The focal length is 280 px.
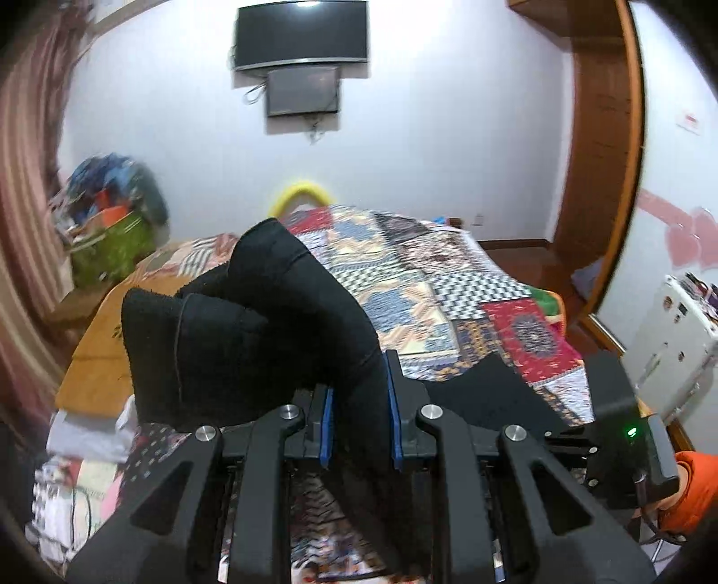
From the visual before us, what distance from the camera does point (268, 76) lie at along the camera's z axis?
1.054 m

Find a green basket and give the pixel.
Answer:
(112, 243)

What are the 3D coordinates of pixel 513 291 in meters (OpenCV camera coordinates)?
(0.347, 0.000, 0.562)

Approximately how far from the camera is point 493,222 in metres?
1.948

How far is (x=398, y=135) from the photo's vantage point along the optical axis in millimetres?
1458

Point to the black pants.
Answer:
[251, 324]

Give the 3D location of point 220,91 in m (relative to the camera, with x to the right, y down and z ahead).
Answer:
(-0.773, -1.096, 1.072)

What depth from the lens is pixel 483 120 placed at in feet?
4.837

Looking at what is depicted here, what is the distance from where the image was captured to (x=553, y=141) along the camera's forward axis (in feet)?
5.334

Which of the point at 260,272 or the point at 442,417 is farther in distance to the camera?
the point at 260,272

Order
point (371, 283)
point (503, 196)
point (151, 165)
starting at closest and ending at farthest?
1. point (371, 283)
2. point (151, 165)
3. point (503, 196)

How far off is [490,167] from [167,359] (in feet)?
6.883

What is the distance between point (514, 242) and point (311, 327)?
2422 millimetres

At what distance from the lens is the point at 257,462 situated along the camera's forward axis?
55 millimetres

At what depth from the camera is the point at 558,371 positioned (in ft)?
1.279

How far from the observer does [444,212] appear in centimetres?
182.1

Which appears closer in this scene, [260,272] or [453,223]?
[260,272]

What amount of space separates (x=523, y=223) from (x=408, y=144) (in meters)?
1.252

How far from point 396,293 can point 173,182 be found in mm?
1535
